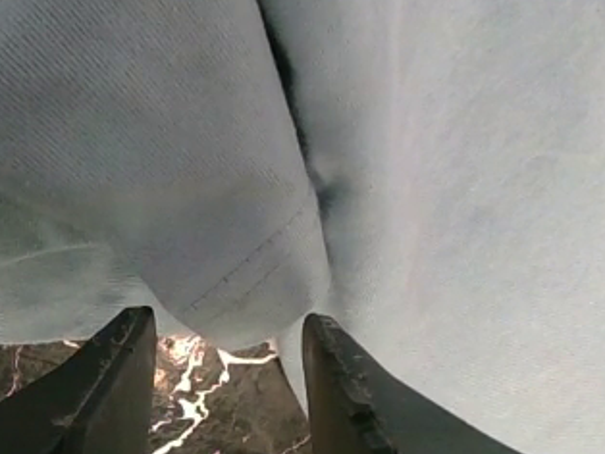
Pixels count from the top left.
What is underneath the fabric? A dark marble-look surface
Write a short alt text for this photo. Black gripper fingers near the stitched hem of a grey-blue cloth on a dark, veined surface.
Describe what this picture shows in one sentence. A close-up of grey-blue fabric with a stitched hem lies over a dark, pale-veined marble-look surface, with two black gripper fingers at the bottom edge.
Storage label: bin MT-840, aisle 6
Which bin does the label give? MT-840
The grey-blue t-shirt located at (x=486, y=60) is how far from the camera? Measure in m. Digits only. 0.179
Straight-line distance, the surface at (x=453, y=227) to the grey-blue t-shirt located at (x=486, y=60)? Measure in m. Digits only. 0.043
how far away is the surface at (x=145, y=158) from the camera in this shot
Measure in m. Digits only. 0.130
